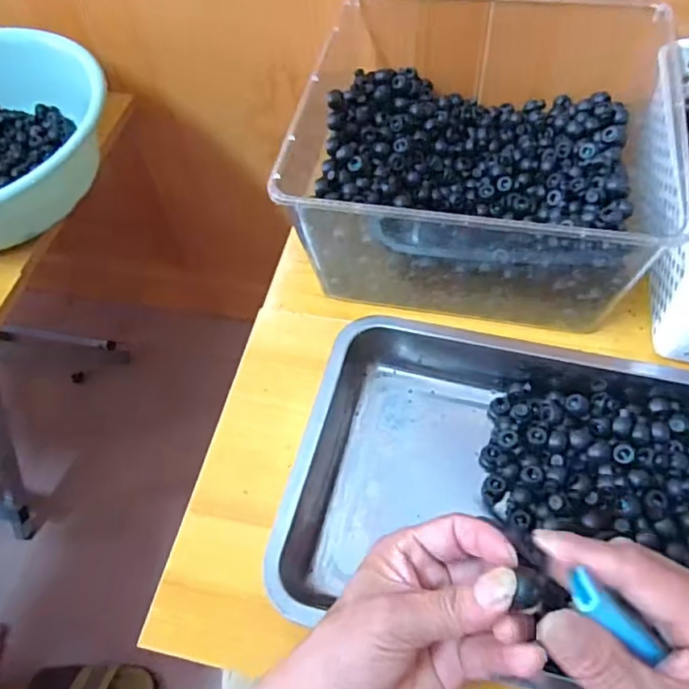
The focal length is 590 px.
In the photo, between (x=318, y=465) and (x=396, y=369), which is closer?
(x=318, y=465)

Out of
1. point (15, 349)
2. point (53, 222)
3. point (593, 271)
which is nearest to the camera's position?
point (593, 271)

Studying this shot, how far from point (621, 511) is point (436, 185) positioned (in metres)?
0.338

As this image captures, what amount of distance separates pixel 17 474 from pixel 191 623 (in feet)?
2.023

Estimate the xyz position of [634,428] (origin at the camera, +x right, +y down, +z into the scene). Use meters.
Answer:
(0.219, 0.063, 0.445)

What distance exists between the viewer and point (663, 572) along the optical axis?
25.1cm

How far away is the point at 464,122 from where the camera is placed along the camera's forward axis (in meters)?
0.620

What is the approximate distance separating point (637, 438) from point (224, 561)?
0.324 m

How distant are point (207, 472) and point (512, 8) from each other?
0.513m

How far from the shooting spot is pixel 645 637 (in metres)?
0.258

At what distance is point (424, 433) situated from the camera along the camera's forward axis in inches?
18.94

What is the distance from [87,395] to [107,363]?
0.074m

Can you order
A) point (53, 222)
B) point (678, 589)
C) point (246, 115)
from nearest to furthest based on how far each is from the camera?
point (678, 589) < point (53, 222) < point (246, 115)

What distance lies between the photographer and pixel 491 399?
19.21 inches

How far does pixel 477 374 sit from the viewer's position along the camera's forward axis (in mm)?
522

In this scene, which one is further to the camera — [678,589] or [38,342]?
[38,342]

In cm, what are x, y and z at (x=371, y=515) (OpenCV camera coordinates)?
(2.1, 13.1, 45.0)

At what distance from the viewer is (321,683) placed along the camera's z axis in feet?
0.899

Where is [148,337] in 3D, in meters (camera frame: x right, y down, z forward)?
(-0.382, -0.013, 1.157)

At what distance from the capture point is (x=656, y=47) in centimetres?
54.6

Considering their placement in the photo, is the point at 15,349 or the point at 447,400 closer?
the point at 447,400

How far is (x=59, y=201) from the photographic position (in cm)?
63.9

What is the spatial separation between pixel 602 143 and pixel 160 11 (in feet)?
1.640
